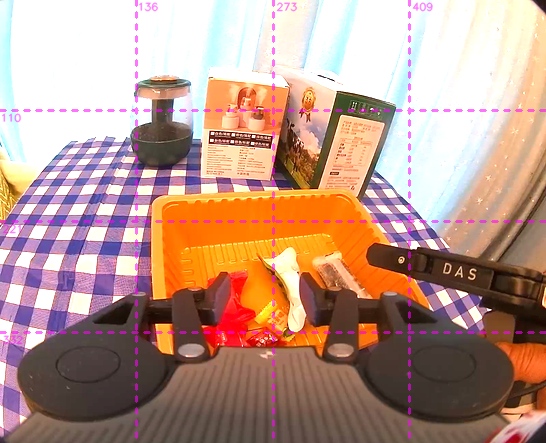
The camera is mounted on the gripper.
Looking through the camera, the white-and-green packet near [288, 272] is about 289 mm away.
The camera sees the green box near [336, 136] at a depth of 367 mm.
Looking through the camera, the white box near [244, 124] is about 410 mm away.
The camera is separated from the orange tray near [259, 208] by 322 mm.
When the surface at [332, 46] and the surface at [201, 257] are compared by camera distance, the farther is the surface at [332, 46].
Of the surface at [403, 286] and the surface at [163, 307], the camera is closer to the surface at [163, 307].
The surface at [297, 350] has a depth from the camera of 60 mm.
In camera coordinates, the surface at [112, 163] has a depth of 442 mm.
